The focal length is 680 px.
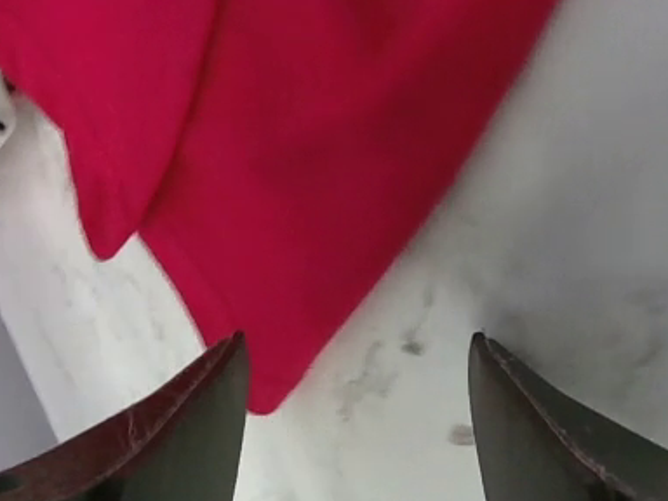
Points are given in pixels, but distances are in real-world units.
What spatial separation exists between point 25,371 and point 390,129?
487mm

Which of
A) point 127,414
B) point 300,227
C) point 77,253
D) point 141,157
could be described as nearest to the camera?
point 127,414

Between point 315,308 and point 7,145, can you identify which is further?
point 7,145

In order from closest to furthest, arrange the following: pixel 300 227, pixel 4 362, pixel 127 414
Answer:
pixel 127 414 → pixel 300 227 → pixel 4 362

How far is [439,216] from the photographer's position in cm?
14.5

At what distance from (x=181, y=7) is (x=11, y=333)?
38.7 cm

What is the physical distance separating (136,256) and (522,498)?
0.685ft

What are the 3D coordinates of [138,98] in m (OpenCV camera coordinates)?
(-0.060, -0.047, 0.213)

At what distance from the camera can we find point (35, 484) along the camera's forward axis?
7.4 cm

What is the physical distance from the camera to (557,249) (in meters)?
0.126

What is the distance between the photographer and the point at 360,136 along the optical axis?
0.148 m

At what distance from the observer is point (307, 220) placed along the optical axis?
6.83 inches

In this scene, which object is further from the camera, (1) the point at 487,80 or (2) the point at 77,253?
(2) the point at 77,253

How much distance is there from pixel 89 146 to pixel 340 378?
0.411 ft

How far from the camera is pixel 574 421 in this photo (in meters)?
0.093

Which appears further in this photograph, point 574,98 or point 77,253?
point 77,253

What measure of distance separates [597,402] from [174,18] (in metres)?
0.142

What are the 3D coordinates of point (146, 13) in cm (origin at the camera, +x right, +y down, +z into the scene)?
(-5.2, -6.7, 19.3)

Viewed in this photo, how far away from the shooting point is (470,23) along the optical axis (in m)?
0.116

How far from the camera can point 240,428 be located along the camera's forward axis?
5.45 inches

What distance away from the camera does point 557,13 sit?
0.359 feet

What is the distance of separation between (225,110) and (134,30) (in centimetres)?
4.3

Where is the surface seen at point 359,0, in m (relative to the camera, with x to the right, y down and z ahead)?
(0.005, -0.049, 0.134)
